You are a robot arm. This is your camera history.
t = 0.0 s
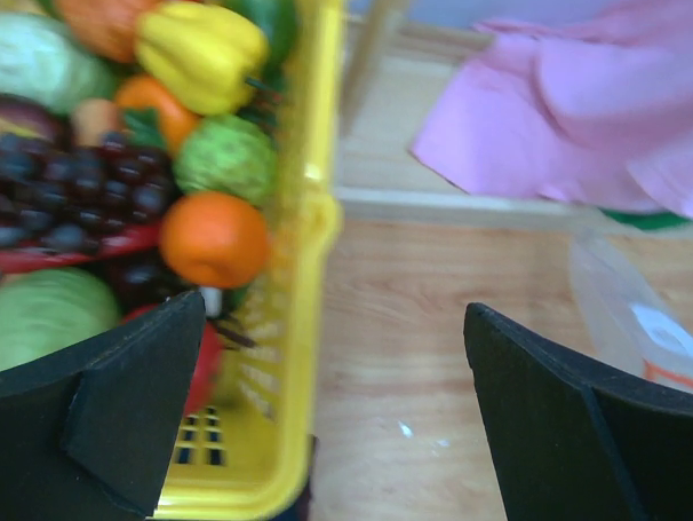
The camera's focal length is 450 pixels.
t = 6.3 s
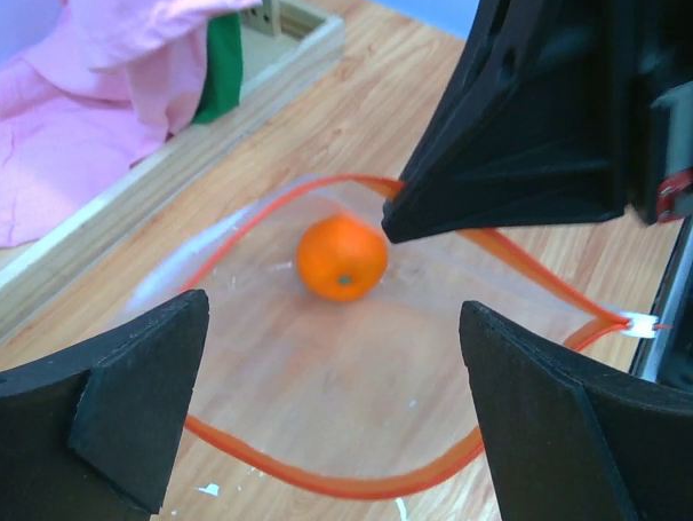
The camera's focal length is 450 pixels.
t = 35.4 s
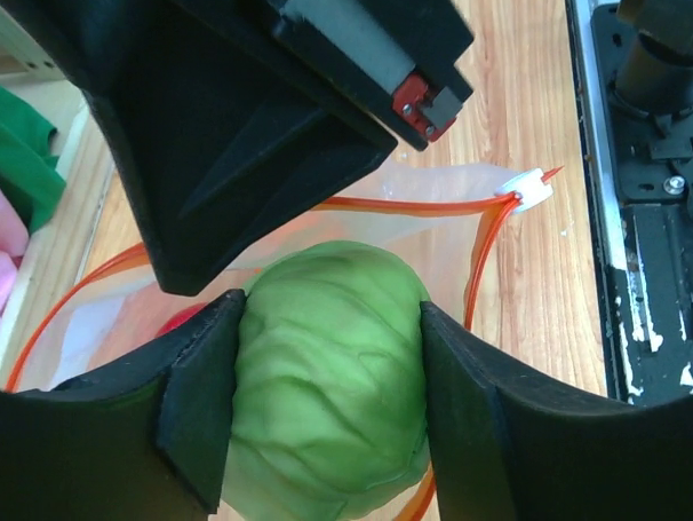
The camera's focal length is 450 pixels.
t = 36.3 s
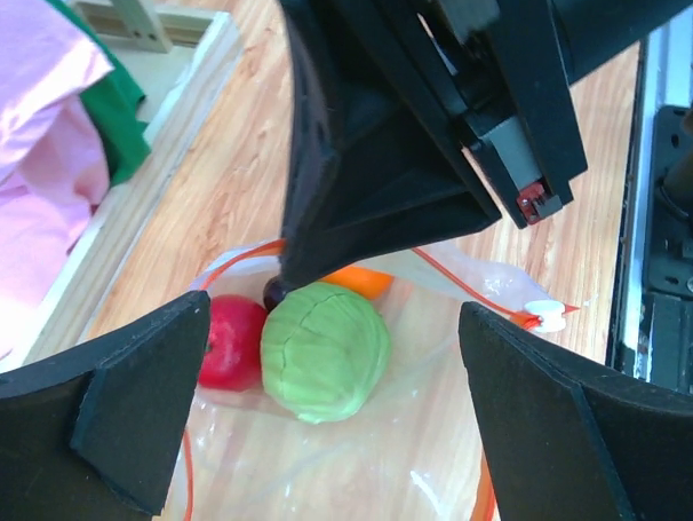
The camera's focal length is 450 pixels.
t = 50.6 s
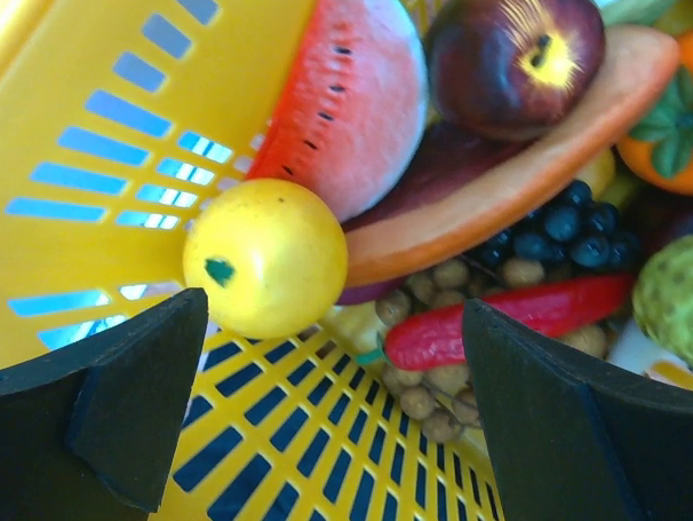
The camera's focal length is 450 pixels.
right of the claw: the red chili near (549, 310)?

Yes

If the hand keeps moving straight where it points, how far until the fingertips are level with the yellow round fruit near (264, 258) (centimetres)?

~3.9 cm

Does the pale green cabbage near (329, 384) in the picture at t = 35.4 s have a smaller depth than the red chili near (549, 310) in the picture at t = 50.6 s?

Yes

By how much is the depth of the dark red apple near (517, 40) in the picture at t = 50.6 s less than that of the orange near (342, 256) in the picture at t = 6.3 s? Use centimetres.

19.8 cm

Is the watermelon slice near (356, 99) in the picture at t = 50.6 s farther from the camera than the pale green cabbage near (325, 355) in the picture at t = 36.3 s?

No

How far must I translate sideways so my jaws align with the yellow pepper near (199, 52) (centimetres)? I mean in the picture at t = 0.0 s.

9.8 cm to the left

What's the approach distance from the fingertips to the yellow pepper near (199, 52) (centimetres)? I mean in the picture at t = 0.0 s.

~22.1 cm

